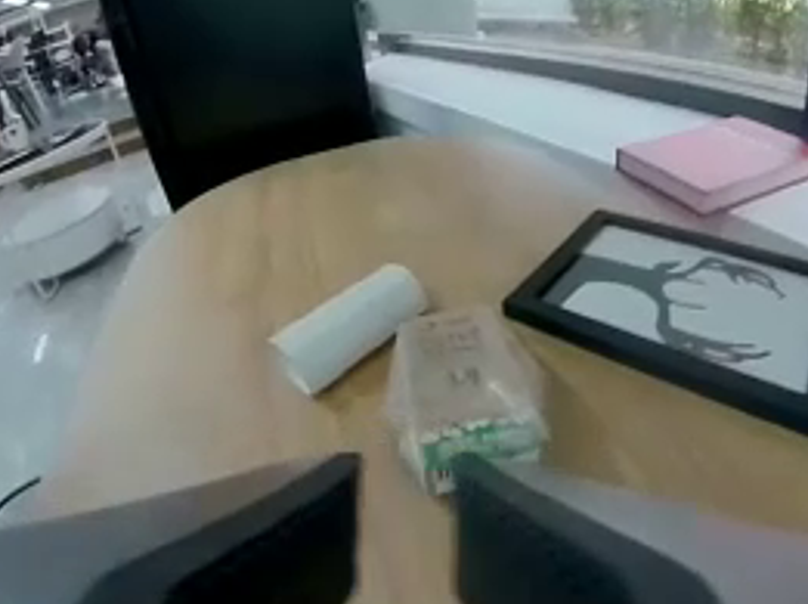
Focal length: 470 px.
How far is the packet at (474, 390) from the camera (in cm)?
24.2
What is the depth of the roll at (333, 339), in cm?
31.2
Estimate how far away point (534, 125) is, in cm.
83.7
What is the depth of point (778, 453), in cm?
18.5
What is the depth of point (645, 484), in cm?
19.3
